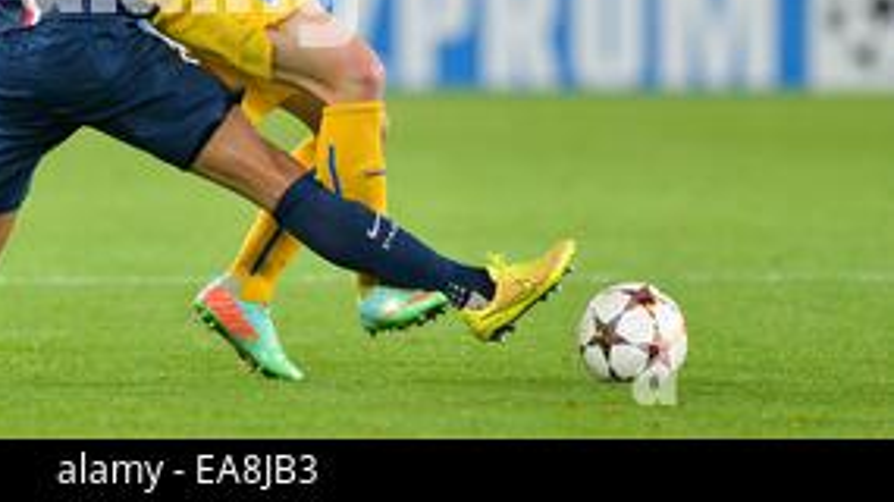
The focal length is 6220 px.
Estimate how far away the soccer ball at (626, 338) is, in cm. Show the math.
Opposite edges: (576, 331), (688, 331)
Real span ≈ 29.1 cm
Span in the image = 688 - 576 = 112 px
Distance = focal length × real span / span in the image = 6220 × 29.1 / 112 = 1616.1 cm
